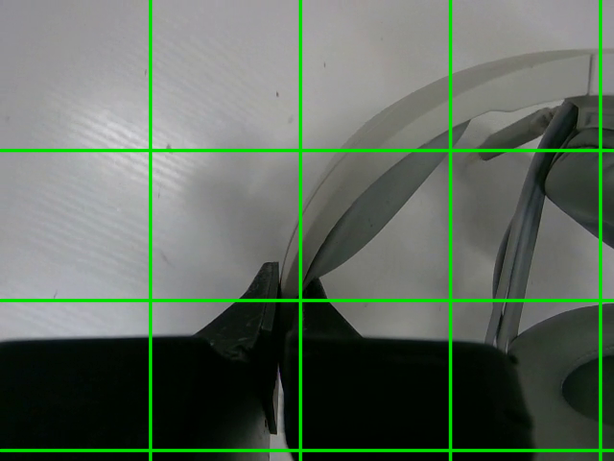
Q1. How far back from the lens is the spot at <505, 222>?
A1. 9.5 in.

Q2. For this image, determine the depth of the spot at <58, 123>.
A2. 7.0 in.

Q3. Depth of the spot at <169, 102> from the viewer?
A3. 7.4 in.

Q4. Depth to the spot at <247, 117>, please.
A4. 7.8 in.

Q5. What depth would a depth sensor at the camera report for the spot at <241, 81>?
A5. 7.6 in.

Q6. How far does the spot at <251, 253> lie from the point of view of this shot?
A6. 8.1 in.

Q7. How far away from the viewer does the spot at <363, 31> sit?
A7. 8.1 in.

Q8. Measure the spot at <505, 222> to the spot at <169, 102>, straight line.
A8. 8.4 in.

